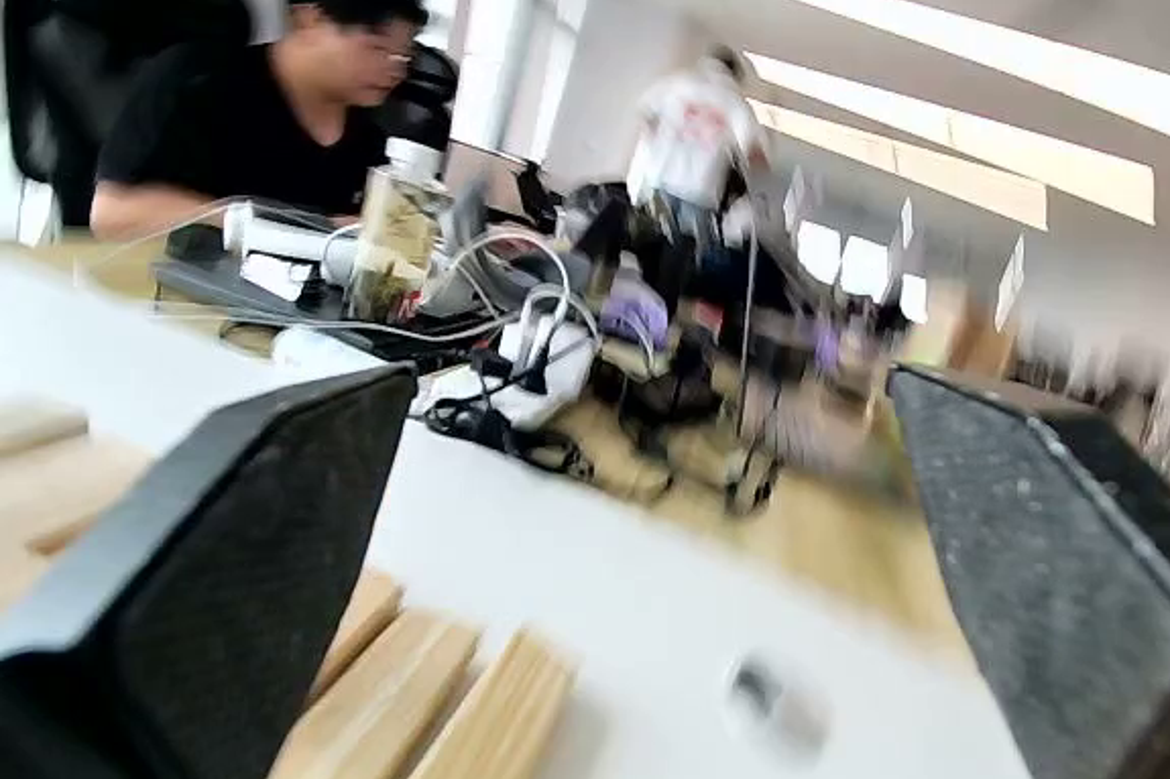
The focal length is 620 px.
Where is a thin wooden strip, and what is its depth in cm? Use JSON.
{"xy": [363, 729], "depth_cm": 20.7}
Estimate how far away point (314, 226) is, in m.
0.712
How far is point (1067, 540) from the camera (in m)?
0.061
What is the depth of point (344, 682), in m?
0.221
